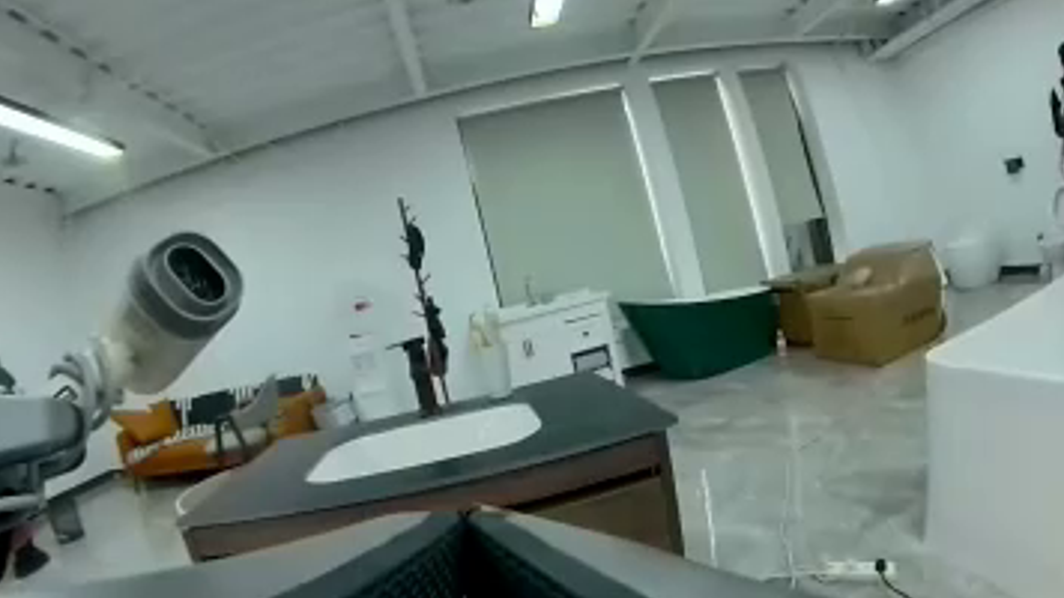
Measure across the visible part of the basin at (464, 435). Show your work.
Real size ~ 45.1 cm
Opposite edges: (313, 467), (538, 417)
Apparent size = sqrt((538 - 313)**2 + (467 - 417)**2) = 230 px
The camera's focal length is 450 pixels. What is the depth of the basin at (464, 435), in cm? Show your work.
Depth = focal length * real size / apparent size = 450 * 45.1 / 230 = 88.2 cm
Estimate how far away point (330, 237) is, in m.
3.66
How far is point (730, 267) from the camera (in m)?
3.86
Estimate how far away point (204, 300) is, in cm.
24.2
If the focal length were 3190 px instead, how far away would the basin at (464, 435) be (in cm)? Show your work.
Depth = focal length * real size / apparent size = 3190 * 45.1 / 230 = 625.5 cm
